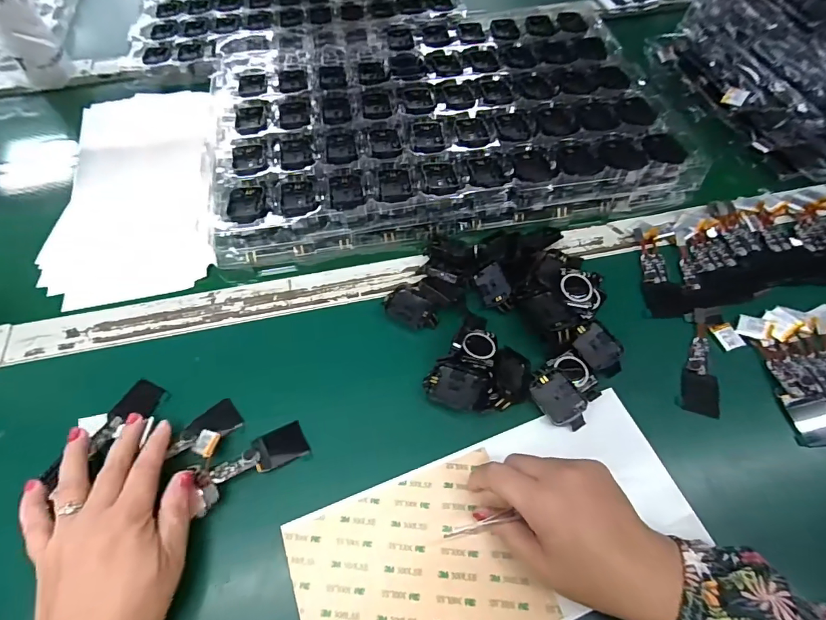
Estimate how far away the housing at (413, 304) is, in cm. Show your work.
Endpoints: (383, 307), (435, 308)
Physical span: about 4.8 cm
Span in the image = sqrt((435 - 383)^2 + (308 - 307)^2) = 52 px
Focal length: about 430 px
Depth = focal length * physical span / span in the image = 430 * 4.8 / 52 = 39.7 cm
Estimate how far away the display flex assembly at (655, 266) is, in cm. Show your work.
Endpoints: (646, 223), (671, 318)
Physical span: about 9.6 cm
Span in the image = sqrt((671 - 646)^2 + (318 - 223)^2) = 98 px
Depth = focal length * physical span / span in the image = 430 * 9.6 / 98 = 42.1 cm
